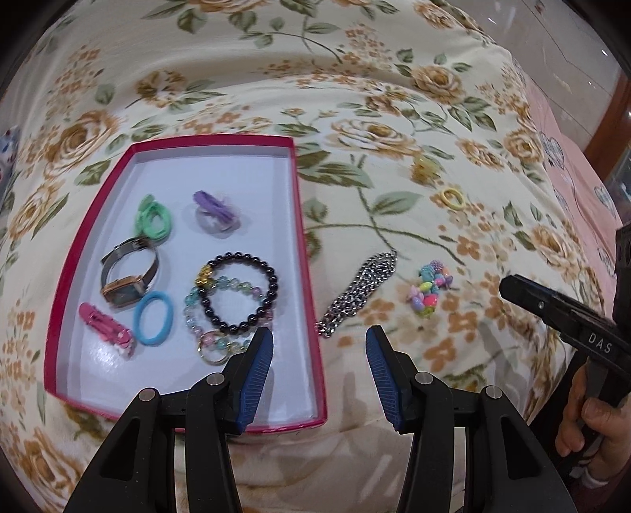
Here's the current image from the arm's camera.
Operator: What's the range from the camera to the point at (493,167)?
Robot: Approximately 388 mm.
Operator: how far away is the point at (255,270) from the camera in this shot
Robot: Approximately 190 mm.
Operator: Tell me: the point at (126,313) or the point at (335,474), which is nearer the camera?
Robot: The point at (335,474).
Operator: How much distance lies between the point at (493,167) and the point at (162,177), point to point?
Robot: Approximately 581 mm.
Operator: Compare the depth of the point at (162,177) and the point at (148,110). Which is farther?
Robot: The point at (148,110).
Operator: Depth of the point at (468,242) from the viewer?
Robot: Approximately 248 mm.
